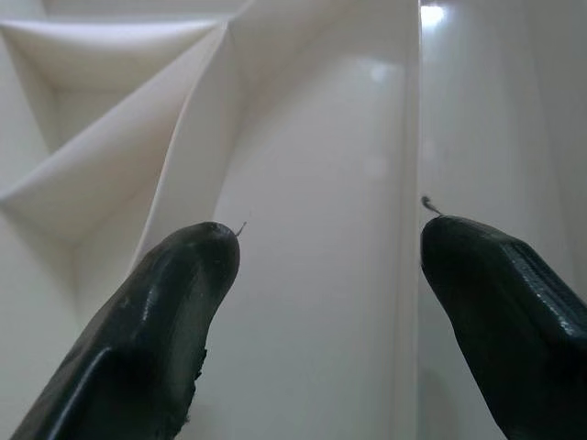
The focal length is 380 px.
quick q: point x=455, y=270 under 3 cm from the cam? (Y/N)
=> N
What depth does the camera see point x=167, y=249 at in centimeters?
=> Point x=167, y=249 sits about 7.5 cm away.
Tell me if point x=497, y=389 is beyond 20 cm from the camera. (Y/N)
=> N
Camera distance of point x=178, y=317 in centimeters?
=> Depth: 6.3 cm.
how far away is point x=167, y=249 from point x=497, y=389
(in centimeters)
=> roughly 6.8 cm
Where along the depth axis is point x=172, y=338, counting from the camera in centimeters?
=> I'd say 6.1 cm.
